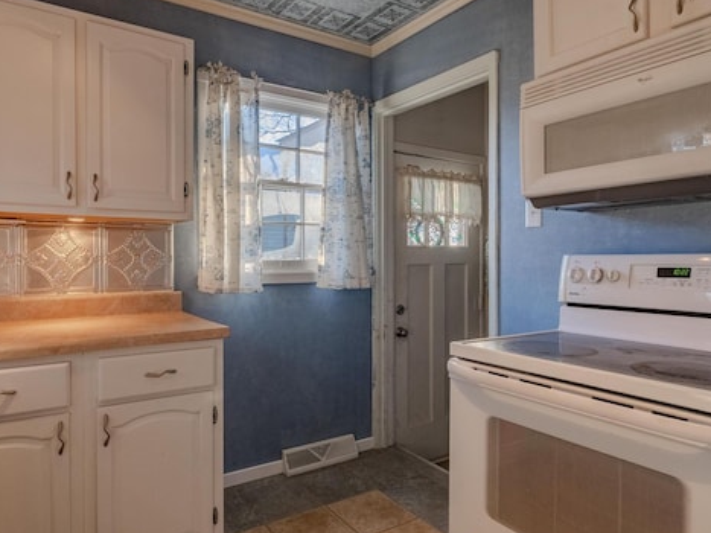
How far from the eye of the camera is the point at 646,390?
101 centimetres

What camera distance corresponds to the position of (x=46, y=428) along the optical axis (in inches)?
56.4

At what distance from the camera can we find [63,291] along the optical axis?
78.4 inches

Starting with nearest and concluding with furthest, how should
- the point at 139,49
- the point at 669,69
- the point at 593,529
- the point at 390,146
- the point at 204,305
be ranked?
the point at 593,529 → the point at 669,69 → the point at 139,49 → the point at 204,305 → the point at 390,146

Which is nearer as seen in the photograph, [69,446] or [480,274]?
[69,446]

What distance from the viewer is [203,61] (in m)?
2.32

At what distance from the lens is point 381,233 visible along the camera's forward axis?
287 cm

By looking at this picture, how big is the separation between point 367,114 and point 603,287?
170cm

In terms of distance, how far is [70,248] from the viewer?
201cm

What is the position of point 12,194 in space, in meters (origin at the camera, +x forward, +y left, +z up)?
(1.65, 1.23, 0.26)

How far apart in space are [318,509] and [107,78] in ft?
6.86

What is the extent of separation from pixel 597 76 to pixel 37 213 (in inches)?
77.3

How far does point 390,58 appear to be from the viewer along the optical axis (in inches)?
110

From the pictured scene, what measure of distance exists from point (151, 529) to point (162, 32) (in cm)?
198

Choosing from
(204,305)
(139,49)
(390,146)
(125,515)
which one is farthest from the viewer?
(390,146)

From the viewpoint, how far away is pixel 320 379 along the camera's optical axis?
2743mm

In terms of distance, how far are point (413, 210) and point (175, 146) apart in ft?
5.09

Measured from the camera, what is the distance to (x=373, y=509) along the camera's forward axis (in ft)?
7.40

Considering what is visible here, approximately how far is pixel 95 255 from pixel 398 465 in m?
1.95

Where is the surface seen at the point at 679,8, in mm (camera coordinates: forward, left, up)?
(1330, -867, 693)

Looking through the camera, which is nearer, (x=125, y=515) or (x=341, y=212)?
(x=125, y=515)

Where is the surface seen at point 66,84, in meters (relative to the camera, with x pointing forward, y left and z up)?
(1.73, 1.09, 0.68)

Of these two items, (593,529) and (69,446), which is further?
(69,446)
